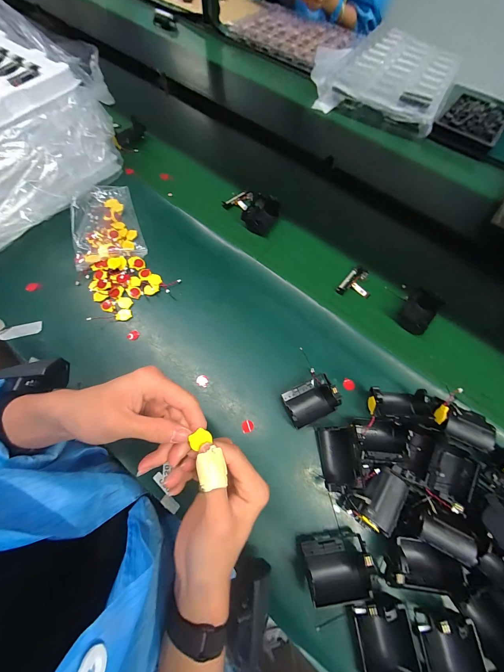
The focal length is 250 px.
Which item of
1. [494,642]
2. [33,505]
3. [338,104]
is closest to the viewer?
[33,505]

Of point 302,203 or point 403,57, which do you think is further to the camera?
point 403,57

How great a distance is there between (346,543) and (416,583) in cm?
8.5

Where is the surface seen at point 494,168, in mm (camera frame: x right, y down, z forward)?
(599, -414, 610)

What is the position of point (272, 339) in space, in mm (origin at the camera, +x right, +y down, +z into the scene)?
(34, 5, 410)

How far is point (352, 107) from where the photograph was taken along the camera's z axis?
0.652 m

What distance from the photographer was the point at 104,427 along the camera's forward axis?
8.34 inches

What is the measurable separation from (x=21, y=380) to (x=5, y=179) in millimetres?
352

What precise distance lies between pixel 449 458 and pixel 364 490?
13.3cm

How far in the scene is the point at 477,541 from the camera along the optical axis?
11.03 inches

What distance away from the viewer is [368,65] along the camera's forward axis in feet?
2.296

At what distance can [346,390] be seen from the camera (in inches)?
14.73

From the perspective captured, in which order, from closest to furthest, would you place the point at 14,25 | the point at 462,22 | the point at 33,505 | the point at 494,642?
the point at 33,505 < the point at 494,642 < the point at 14,25 < the point at 462,22

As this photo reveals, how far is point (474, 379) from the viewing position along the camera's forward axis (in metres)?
0.397

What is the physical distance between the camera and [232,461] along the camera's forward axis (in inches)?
9.57

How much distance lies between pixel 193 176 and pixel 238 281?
0.279 metres

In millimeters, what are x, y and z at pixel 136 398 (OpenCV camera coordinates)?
(-103, 56, 232)

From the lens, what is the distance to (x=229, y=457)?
244 mm

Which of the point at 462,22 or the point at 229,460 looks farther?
the point at 462,22

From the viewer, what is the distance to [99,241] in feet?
1.493

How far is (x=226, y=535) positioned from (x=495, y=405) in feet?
1.418

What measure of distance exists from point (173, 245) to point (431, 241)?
509 millimetres

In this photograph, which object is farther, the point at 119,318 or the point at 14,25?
the point at 14,25
